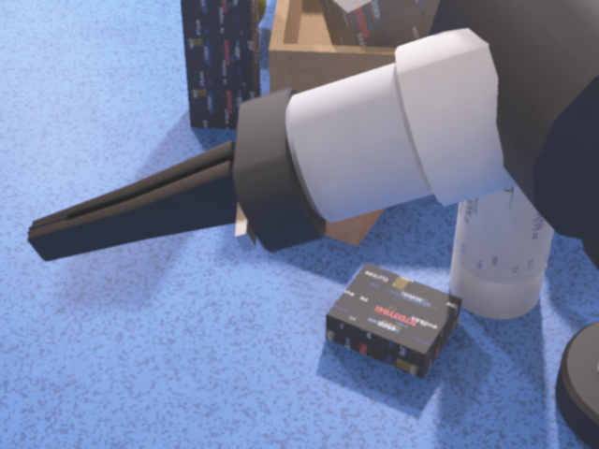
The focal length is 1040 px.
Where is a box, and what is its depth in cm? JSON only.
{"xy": [393, 320], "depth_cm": 80.7}
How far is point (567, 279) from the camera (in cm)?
88.3
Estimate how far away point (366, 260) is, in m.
0.901
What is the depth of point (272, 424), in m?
0.765
